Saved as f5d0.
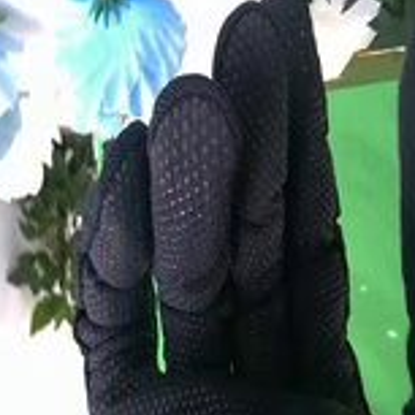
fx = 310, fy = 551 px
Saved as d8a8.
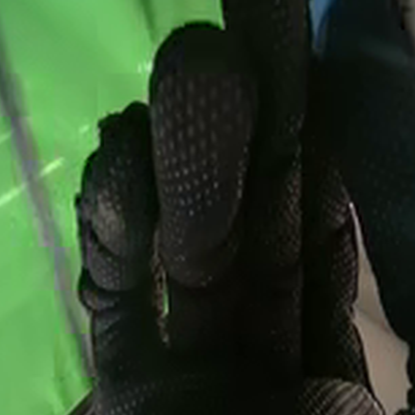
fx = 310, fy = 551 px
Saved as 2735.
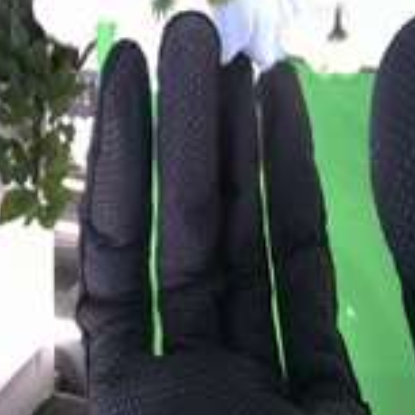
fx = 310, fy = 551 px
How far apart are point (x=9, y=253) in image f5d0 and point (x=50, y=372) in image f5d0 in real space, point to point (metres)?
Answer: 0.76
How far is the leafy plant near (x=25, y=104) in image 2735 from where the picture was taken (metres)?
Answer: 2.67
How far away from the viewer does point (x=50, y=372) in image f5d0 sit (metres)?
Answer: 3.05
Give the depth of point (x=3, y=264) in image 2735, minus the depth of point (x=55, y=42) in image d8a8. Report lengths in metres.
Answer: 1.81
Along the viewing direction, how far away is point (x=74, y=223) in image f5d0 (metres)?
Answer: 2.99
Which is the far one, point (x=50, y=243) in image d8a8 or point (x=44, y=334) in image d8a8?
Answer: point (x=44, y=334) in image d8a8
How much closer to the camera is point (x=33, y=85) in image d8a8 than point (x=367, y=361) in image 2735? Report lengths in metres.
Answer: 0.19
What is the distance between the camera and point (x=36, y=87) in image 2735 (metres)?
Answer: 2.67
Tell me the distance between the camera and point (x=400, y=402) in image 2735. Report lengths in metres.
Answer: 1.23
